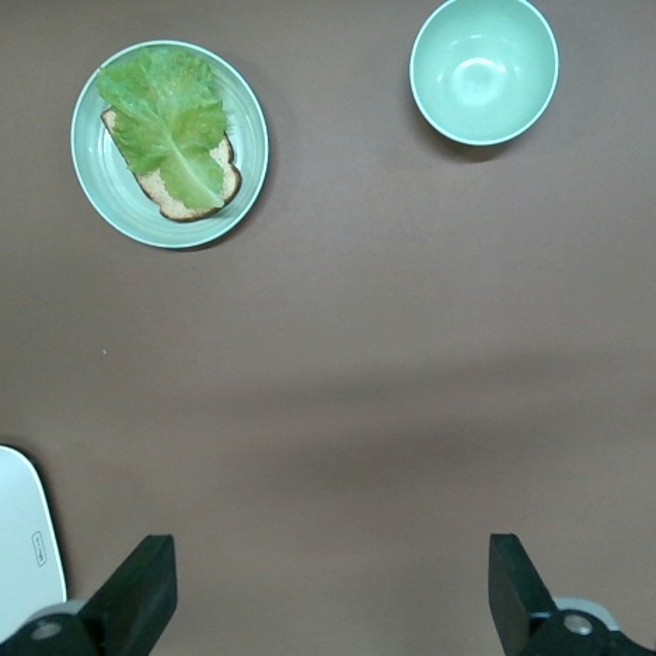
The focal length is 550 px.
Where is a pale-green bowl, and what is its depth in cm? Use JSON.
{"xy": [485, 55], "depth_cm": 52.7}
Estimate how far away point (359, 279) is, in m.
0.58
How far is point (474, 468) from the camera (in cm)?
60.8
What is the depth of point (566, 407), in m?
0.59
